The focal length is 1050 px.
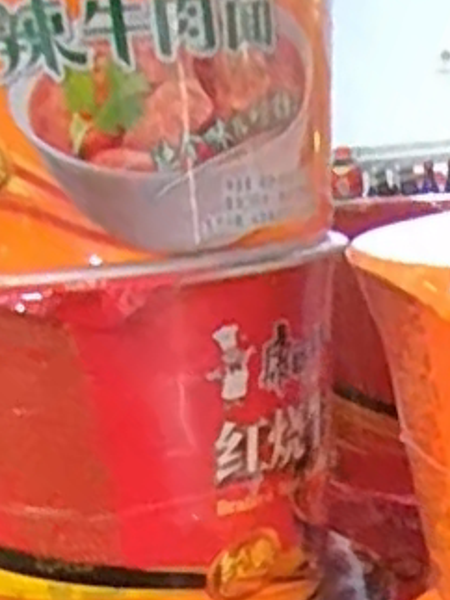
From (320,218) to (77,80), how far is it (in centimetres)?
8.2

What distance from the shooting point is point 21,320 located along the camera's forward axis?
23.9 centimetres

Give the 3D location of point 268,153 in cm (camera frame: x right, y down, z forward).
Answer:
(1.1, -3.6, 26.4)

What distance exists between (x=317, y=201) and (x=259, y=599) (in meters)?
0.108

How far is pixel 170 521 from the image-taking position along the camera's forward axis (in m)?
0.257

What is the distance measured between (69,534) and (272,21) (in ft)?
0.437

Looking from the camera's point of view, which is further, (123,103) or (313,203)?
(313,203)

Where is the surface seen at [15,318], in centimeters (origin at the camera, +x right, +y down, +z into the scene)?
(-4.6, 0.4, 23.9)

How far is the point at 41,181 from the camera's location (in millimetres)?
267

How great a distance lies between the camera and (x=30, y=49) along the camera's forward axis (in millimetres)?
249

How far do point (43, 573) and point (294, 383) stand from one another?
0.078m

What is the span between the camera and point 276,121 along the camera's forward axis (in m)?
0.265

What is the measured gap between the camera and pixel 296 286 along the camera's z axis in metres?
0.273

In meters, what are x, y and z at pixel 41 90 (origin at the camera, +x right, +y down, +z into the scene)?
(-0.042, -0.048, 0.250)

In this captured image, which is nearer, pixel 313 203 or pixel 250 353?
pixel 250 353

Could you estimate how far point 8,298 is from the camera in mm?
239

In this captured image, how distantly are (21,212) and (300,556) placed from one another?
0.380 ft

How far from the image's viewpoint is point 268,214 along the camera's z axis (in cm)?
26.6

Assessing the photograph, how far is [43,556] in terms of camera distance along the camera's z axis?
0.256m

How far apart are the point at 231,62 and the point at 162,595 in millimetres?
131

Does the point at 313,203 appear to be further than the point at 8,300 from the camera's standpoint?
Yes
